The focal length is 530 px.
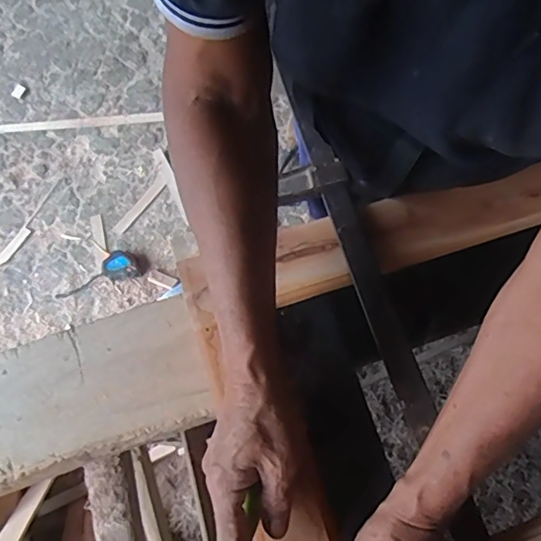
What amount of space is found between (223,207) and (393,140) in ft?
0.533

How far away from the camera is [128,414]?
55.9 cm

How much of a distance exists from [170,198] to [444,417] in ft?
3.634

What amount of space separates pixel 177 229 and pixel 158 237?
51 mm

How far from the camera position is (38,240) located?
1.366 meters

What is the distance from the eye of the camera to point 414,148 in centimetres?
44.3

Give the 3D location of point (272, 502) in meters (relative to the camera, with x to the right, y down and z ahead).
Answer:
(0.002, 0.174, 0.399)

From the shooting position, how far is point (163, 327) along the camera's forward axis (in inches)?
23.20

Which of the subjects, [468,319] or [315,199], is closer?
[315,199]

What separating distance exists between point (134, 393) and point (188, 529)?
0.644 meters

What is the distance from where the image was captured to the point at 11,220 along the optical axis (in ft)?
4.556

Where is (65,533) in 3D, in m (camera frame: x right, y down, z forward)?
(-0.405, 0.523, 1.076)

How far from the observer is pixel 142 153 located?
1.428 meters

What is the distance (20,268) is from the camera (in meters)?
1.343

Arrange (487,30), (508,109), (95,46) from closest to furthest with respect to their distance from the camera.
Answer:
(487,30) → (508,109) → (95,46)

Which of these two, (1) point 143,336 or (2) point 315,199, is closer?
(2) point 315,199

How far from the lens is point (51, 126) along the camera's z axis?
145.4 centimetres

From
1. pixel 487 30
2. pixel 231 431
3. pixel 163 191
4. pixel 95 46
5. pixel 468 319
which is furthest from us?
pixel 95 46

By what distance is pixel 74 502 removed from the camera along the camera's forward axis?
1.130m

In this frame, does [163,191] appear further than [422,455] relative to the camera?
Yes

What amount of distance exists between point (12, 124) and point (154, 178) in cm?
41.9

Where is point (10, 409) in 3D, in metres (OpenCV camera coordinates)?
(-0.269, 0.144, 0.562)

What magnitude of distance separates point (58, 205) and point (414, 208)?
3.656ft
